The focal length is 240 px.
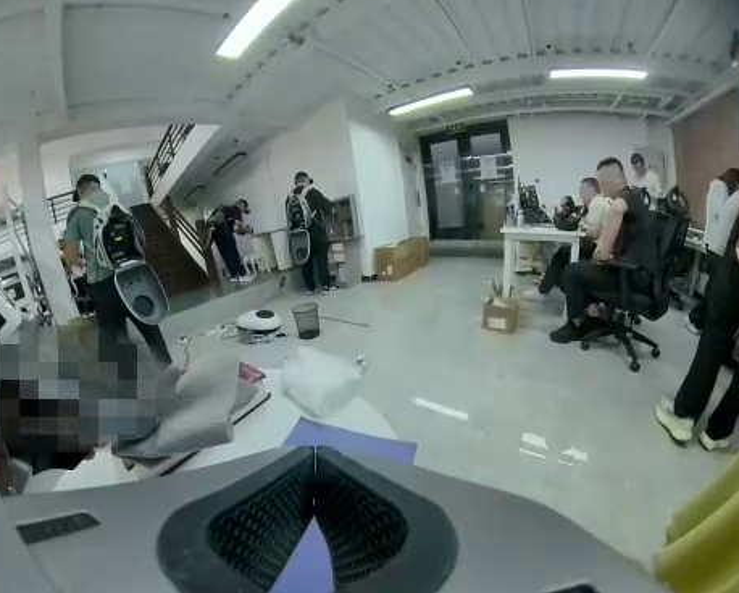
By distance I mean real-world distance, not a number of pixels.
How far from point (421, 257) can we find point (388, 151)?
183.9cm

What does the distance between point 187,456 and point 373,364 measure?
4.626ft

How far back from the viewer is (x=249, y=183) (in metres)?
4.400

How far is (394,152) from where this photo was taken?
401.8 cm

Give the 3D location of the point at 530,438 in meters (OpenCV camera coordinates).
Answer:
(0.720, 0.577, 0.897)

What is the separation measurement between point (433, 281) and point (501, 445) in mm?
2500

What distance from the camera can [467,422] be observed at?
1039 mm

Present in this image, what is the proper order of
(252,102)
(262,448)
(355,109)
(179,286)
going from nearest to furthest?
(262,448) → (252,102) → (355,109) → (179,286)

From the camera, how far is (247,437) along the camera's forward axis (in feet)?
0.842

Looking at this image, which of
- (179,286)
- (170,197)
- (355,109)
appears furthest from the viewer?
(170,197)

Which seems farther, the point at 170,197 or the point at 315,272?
the point at 170,197

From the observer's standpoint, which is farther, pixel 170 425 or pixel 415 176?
pixel 415 176

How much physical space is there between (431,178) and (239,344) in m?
4.758

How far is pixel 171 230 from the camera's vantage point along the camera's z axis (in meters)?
4.546

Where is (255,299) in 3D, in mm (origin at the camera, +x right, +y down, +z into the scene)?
(-1552, 20, 3129)

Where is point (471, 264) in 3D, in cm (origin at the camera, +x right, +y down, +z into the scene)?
(167.0, -53.7, 401.4)

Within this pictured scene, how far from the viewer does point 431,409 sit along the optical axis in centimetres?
113.9

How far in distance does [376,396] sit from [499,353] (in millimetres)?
886

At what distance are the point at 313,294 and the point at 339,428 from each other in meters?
3.117

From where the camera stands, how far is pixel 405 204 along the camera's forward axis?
4405mm

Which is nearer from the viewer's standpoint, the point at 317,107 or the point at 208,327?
the point at 208,327

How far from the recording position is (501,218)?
4366 millimetres

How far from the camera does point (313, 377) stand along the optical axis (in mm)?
319
